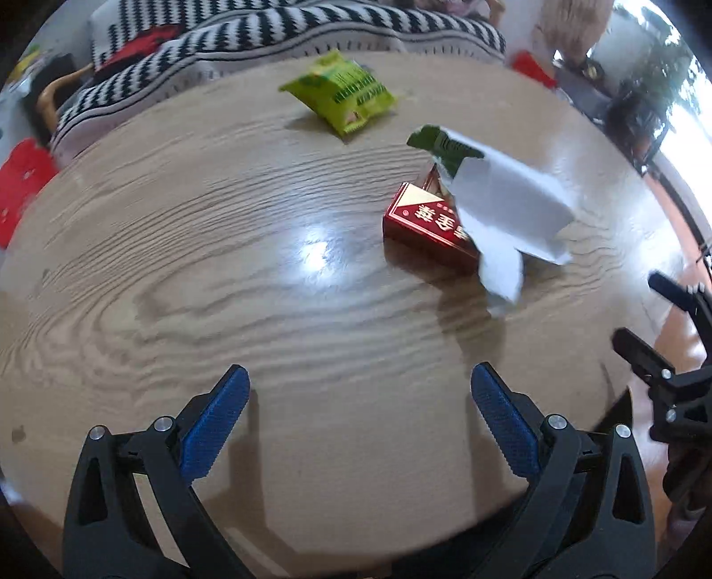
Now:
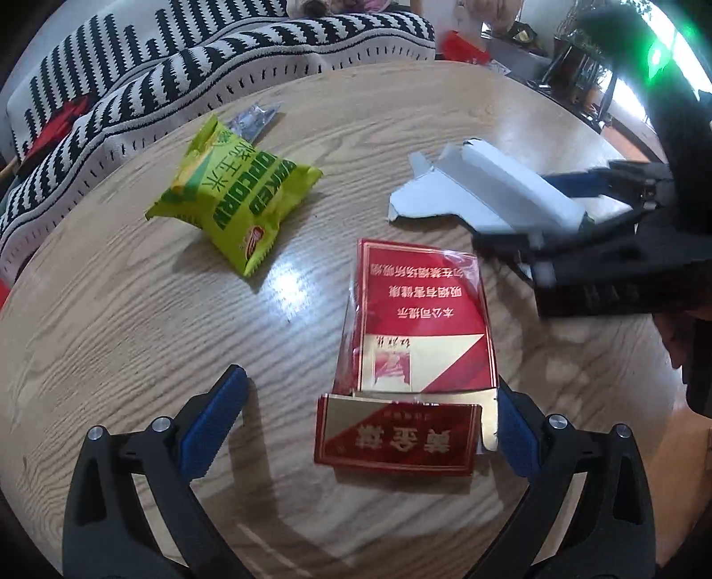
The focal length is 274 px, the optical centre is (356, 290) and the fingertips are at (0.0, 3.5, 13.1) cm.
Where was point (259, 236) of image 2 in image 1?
[355, 118]
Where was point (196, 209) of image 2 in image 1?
[318, 93]
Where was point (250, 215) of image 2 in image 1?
[355, 102]
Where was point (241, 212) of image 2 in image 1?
[351, 98]
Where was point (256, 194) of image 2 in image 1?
[362, 93]
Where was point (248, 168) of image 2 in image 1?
[360, 78]
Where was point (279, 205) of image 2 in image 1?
[371, 107]
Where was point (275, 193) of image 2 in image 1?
[371, 99]
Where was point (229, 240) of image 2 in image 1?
[338, 110]
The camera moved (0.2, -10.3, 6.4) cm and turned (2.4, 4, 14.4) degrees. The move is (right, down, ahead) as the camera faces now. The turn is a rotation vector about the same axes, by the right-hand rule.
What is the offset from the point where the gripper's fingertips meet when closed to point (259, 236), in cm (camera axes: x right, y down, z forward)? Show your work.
In image 1: (355, 118)
Lens distortion: too large to triangulate
Estimated depth: about 13.8 cm
Right of the camera: about -5.2 cm
Down from the camera: about -2.9 cm
Offset = (right, down, depth) - fingertips = (-5.2, -2.9, 13.8) - (0.0, 3.5, 13.1) = (-5.2, -6.4, 0.7) cm
If I closed now, would that point be between the fingertips? no
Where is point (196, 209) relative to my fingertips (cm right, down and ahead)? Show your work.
In image 1: (318, 93)
Lens distortion: too large to triangulate
Estimated depth: about 12.2 cm
Right of the camera: about -8.4 cm
Down from the camera: about -4.3 cm
Offset = (right, down, depth) - fingertips = (-8.4, -4.3, 12.2) - (0.0, 3.5, 13.1) = (-8.4, -7.8, -0.9) cm
If I closed now, would that point be between the fingertips? no
